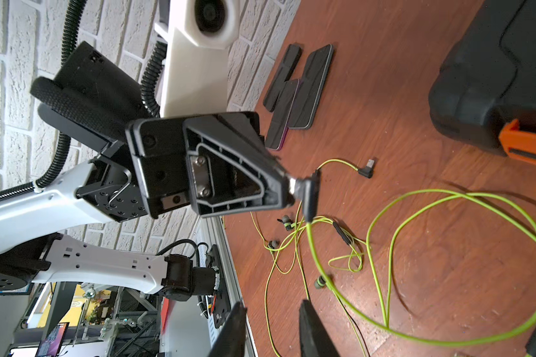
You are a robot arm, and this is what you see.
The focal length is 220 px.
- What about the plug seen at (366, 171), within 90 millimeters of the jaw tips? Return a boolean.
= False
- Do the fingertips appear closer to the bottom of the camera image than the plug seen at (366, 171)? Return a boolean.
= True
